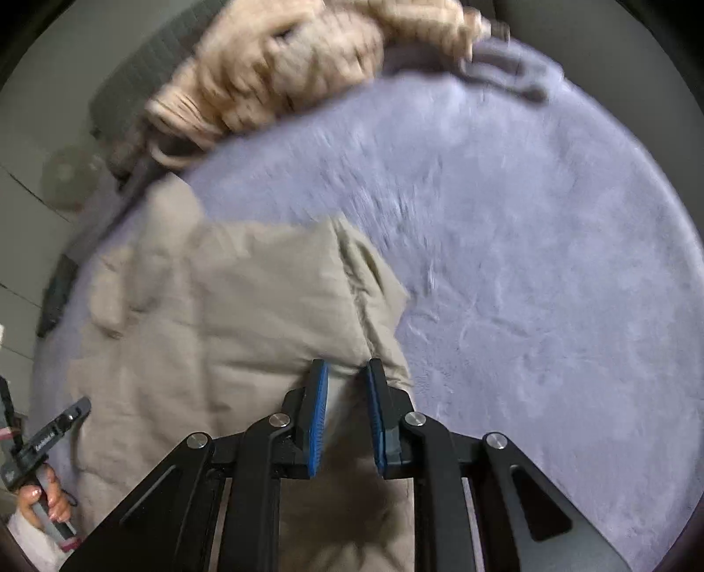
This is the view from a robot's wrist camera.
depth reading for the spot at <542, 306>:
11.9 centimetres
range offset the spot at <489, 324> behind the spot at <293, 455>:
6.0 centimetres
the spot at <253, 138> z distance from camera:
34.5 centimetres
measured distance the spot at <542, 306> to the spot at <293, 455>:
13.8 centimetres
